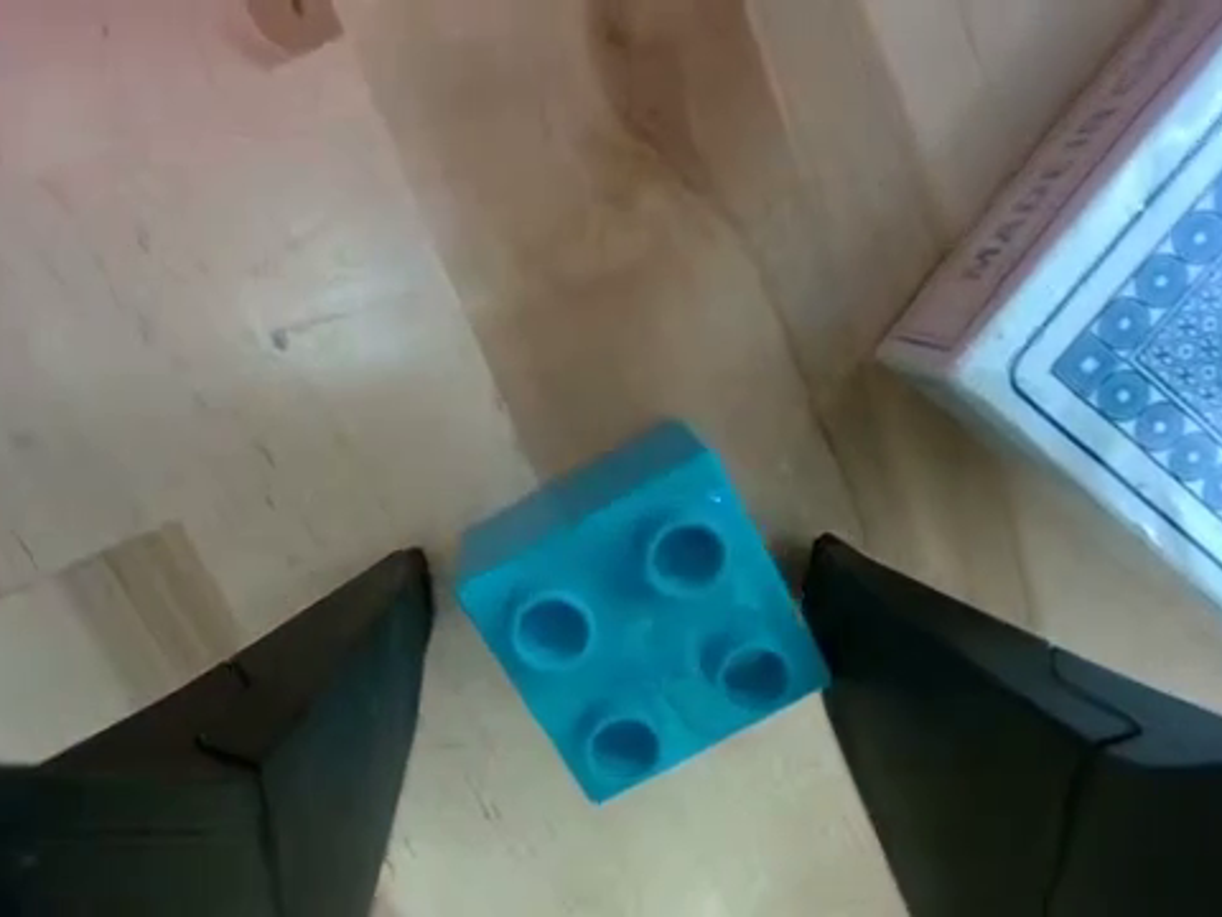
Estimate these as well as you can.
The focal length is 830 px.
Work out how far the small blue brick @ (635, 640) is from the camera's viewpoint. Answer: About 8.9 centimetres.
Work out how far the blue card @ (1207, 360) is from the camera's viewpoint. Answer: About 8.8 centimetres.
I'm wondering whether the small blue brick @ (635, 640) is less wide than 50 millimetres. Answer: Yes.
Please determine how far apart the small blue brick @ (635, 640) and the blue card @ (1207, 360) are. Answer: About 6.9 centimetres.
